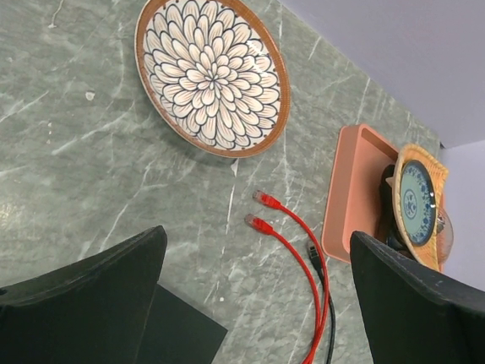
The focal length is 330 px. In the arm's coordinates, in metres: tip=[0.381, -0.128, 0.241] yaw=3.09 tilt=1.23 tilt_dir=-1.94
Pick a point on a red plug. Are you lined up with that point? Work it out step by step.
Red plug: pixel (259, 195)
Going straight down, the gripper lands at: (106, 253)
Error right in the image ≈ 0.177 m
Error up in the image ≈ 0.083 m
Image right, in the arm's axes = (cos(yaw), sin(yaw)) = (cos(3.09), sin(3.09)) = (-0.999, 0.052)
Image up, in the arm's axes = (-sin(yaw), cos(yaw)) = (-0.052, -0.999)
Move = error right × image right + error up × image up = 0.177 × (-0.999, 0.052) + 0.083 × (-0.052, -0.999) = (-0.181, -0.074) m
Target = tip + move = (0.381, -0.128) + (-0.181, -0.074) = (0.200, -0.202) m
Length of the move = √((-0.181)² + (-0.074)²) = 0.196 m
Lined up (within 0.02 m)? 0.196 ≥ 0.02, so no
